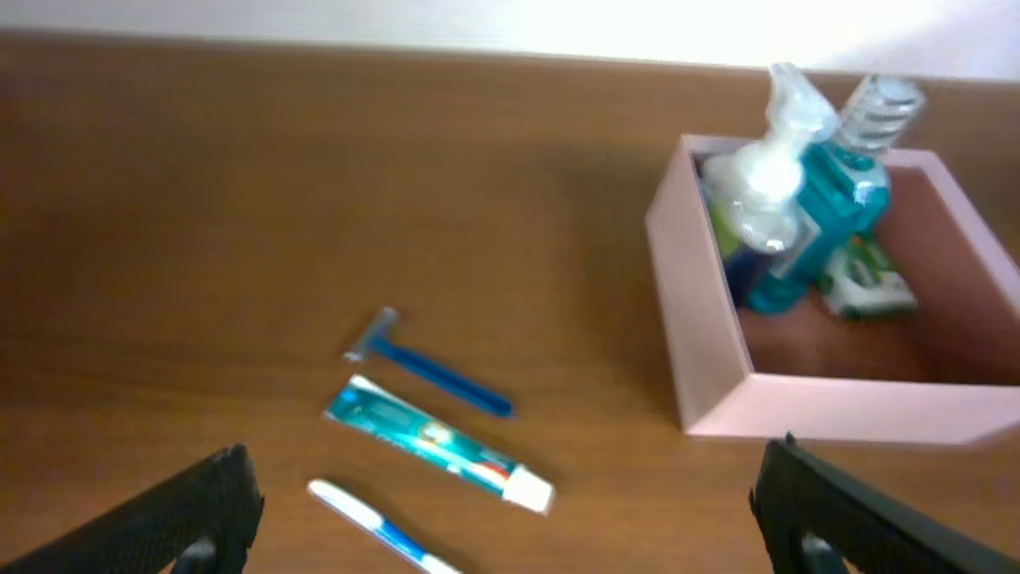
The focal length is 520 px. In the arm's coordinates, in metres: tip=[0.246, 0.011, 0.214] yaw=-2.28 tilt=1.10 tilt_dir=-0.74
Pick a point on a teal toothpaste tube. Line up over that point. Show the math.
Teal toothpaste tube: at (367, 407)
Spot straight below the gripper: below the image
Offset right in the image ≈ -0.079 m
Offset up in the image ≈ 0.106 m
Image right, in the arm's axes = (cos(yaw), sin(yaw)) = (cos(-2.28), sin(-2.28)) = (-0.651, -0.759)
Image up, in the arm's axes = (-sin(yaw), cos(yaw)) = (0.759, -0.651)
Move = offset right × image right + offset up × image up = -0.079 × (-0.651, -0.759) + 0.106 × (0.759, -0.651) = (0.132, -0.009) m
Goal = tip + move = (0.246, 0.011) + (0.132, -0.009) = (0.378, 0.002) m
Length of the move = √(0.132² + (-0.009)²) = 0.132 m
Already lined up (within 0.02 m)? 0.132 ≥ 0.02, so no
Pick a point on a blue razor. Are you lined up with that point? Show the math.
Blue razor: at (469, 391)
Spot straight below the gripper: below the image
Offset right in the image ≈ -0.016 m
Offset up in the image ≈ 0.121 m
Image right, in the arm's axes = (cos(yaw), sin(yaw)) = (cos(-2.28), sin(-2.28)) = (-0.651, -0.759)
Image up, in the arm's axes = (-sin(yaw), cos(yaw)) = (0.759, -0.651)
Move = offset right × image right + offset up × image up = -0.016 × (-0.651, -0.759) + 0.121 × (0.759, -0.651) = (0.102, -0.067) m
Goal = tip + move = (0.246, 0.011) + (0.102, -0.067) = (0.348, -0.056) m
Length of the move = √(0.102² + (-0.067)²) = 0.122 m
Lined up (within 0.02 m)? 0.122 ≥ 0.02, so no
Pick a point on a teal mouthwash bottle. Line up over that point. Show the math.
Teal mouthwash bottle: at (845, 193)
Spot straight below the gripper: below the image
Offset right in the image ≈ 0.201 m
Offset up in the image ≈ 0.195 m
Image right, in the arm's axes = (cos(yaw), sin(yaw)) = (cos(-2.28), sin(-2.28)) = (-0.651, -0.759)
Image up, in the arm's axes = (-sin(yaw), cos(yaw)) = (0.759, -0.651)
Move = offset right × image right + offset up × image up = 0.201 × (-0.651, -0.759) + 0.195 × (0.759, -0.651) = (0.017, -0.280) m
Goal = tip + move = (0.246, 0.011) + (0.017, -0.280) = (0.263, -0.269) m
Length of the move = √(0.017² + (-0.280)²) = 0.281 m
Already lined up (within 0.02 m)? 0.281 ≥ 0.02, so no
